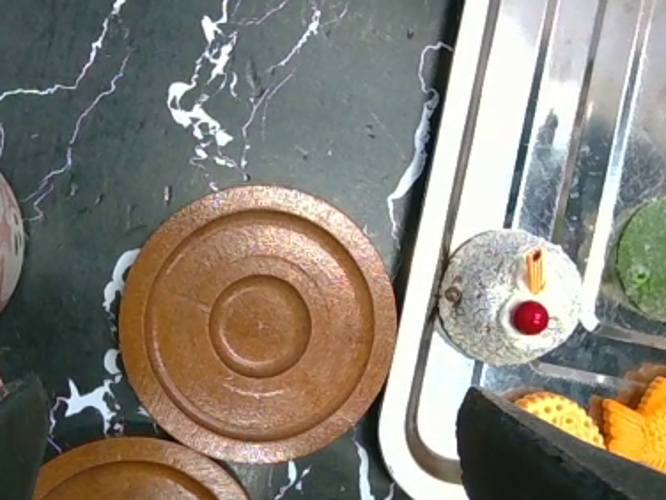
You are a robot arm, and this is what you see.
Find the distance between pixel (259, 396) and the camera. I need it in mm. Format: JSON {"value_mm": 270}
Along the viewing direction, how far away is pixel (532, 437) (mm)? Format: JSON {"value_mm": 113}
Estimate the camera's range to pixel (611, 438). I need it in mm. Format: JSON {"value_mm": 306}
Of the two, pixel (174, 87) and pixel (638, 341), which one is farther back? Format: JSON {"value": "pixel (638, 341)"}
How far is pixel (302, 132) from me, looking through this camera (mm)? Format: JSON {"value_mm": 286}
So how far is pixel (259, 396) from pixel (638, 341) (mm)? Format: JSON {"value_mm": 174}
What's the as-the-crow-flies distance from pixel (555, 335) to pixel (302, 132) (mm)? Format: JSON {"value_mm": 128}
